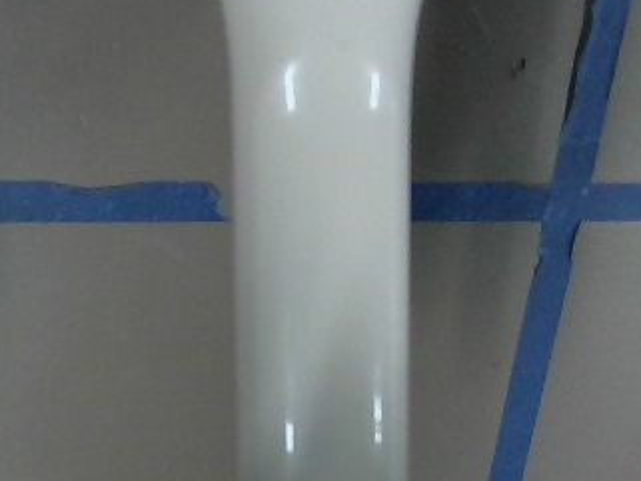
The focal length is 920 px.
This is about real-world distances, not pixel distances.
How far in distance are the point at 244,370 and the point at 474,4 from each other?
10.8 centimetres

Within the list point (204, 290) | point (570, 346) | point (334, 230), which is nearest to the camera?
point (334, 230)

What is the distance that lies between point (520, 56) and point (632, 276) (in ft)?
0.222

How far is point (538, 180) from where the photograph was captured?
0.730ft

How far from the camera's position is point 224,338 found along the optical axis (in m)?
0.225

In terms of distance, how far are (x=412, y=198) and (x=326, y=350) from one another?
10.0 cm

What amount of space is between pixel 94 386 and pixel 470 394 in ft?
0.320

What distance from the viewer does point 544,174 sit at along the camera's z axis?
222 mm

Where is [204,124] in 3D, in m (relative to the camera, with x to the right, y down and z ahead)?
(-0.025, -0.025, 0.202)

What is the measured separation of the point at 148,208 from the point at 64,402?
5.6cm

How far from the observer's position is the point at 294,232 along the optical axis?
0.123 metres

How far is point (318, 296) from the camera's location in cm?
12.3

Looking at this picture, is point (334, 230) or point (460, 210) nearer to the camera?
point (334, 230)

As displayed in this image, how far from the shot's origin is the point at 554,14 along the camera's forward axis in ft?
0.673

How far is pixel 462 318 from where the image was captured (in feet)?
0.773

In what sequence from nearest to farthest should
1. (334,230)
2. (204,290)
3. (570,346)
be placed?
(334,230) → (204,290) → (570,346)

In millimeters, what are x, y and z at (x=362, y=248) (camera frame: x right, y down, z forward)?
(6, 1, 125)

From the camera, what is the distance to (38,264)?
20.8 cm

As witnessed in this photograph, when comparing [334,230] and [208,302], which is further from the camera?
[208,302]

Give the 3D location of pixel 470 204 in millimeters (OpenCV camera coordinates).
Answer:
(35, -8, 222)

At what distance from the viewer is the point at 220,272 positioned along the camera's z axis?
0.217 m

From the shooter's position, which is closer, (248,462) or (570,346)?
(248,462)

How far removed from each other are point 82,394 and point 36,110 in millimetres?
73
